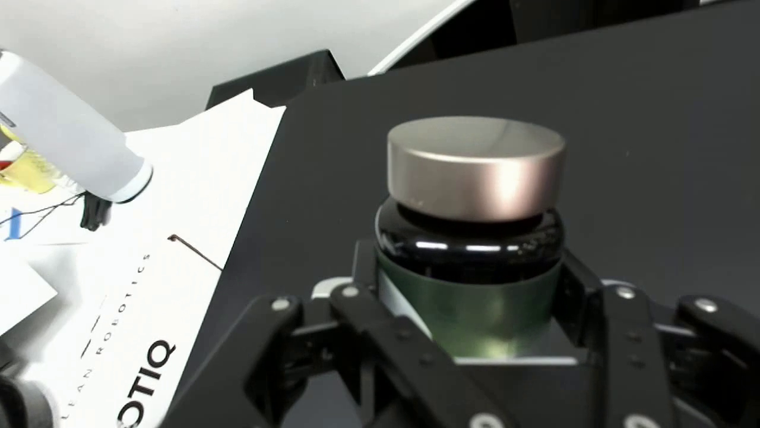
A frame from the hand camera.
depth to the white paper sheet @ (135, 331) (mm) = 449
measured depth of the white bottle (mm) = 670
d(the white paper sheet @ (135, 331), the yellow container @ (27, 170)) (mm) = 635
